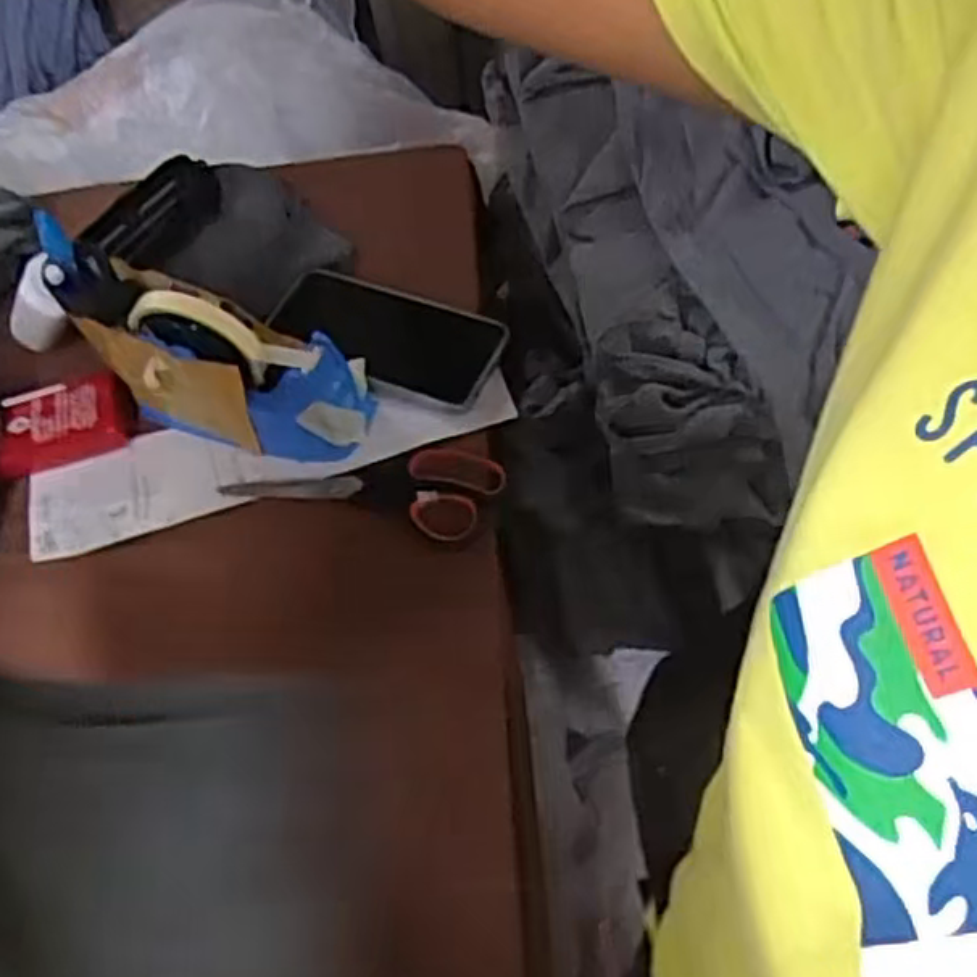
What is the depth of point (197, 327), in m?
0.596
